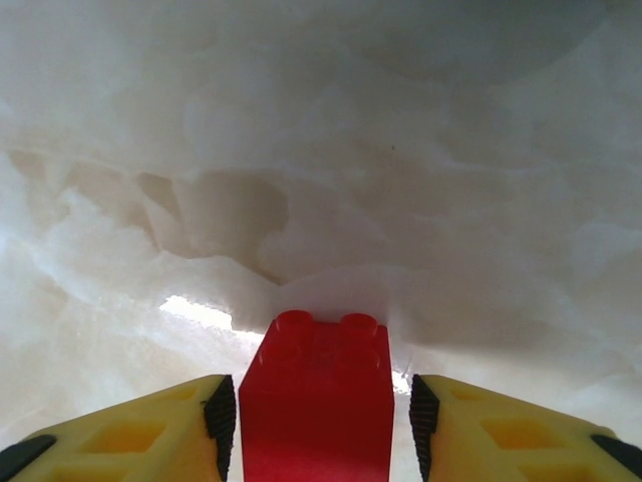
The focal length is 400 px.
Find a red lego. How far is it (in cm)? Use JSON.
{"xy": [317, 399], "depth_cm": 7.8}
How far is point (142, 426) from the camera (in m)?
0.07
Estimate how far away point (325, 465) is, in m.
0.08
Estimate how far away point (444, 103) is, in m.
0.09
